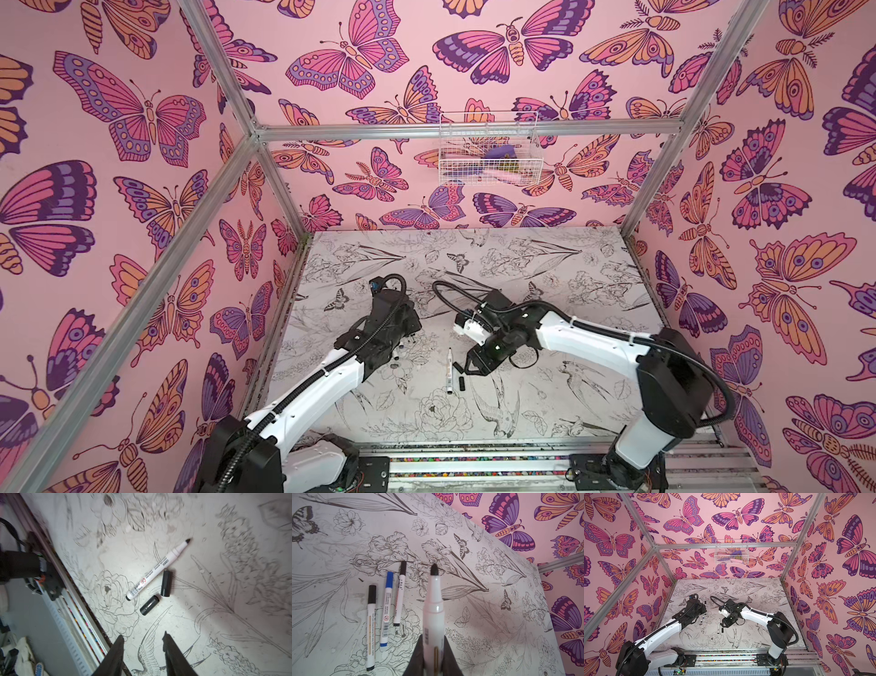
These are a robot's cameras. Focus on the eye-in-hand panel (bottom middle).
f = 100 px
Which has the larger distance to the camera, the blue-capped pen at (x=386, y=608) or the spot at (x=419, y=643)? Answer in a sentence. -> Of the blue-capped pen at (x=386, y=608) and the spot at (x=419, y=643), the one sitting further away is the blue-capped pen at (x=386, y=608).
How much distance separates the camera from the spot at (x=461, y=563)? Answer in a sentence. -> From the viewpoint of this photo, the spot at (x=461, y=563) is 349 mm away.
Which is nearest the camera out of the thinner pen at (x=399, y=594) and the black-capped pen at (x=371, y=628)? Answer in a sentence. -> Out of the thinner pen at (x=399, y=594) and the black-capped pen at (x=371, y=628), closest to the camera is the black-capped pen.
